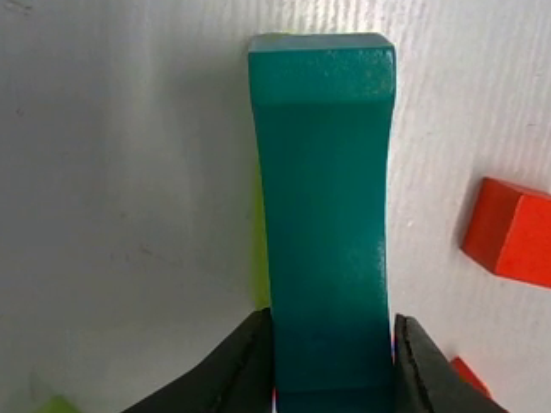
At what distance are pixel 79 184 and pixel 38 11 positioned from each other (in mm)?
44

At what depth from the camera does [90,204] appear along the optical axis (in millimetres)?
191

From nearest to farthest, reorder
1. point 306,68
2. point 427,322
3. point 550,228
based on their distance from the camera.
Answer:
point 306,68
point 550,228
point 427,322

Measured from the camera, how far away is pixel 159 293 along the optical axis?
0.650 ft

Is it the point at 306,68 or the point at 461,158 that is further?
the point at 461,158

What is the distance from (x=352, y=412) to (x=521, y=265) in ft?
0.252

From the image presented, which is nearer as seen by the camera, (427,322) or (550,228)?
(550,228)

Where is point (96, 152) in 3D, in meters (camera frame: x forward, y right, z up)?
(0.188, -0.047, 0.014)

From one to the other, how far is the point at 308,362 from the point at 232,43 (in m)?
0.092

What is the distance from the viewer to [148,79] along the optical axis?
0.606ft

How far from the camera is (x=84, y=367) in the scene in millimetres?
201

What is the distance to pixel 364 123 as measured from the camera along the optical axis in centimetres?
12.5

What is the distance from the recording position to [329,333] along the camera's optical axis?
0.136 metres

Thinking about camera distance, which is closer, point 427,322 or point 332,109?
point 332,109

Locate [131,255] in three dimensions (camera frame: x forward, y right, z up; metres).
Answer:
(0.195, -0.040, -0.014)

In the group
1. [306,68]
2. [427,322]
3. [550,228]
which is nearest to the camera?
[306,68]

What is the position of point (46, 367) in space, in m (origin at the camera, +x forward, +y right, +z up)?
(0.200, -0.066, -0.047)

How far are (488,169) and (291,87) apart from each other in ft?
0.334

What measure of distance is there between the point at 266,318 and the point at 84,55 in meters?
0.088

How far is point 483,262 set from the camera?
0.624ft

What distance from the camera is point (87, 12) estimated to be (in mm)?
179

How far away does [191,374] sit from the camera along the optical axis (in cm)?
10.6

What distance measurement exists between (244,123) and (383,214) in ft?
0.226
